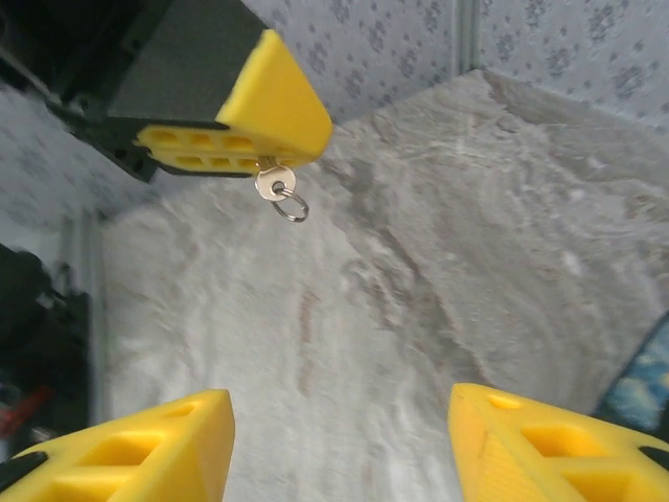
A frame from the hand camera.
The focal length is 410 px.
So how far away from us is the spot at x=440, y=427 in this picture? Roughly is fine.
31 cm.

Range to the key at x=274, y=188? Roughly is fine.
15 cm.

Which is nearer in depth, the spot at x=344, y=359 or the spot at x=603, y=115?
The spot at x=344, y=359.

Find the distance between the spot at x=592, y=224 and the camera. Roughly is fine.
43 cm.

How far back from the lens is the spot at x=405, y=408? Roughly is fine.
32 cm.

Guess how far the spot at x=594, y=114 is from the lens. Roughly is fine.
57 cm.

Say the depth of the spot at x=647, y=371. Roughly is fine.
24 cm.

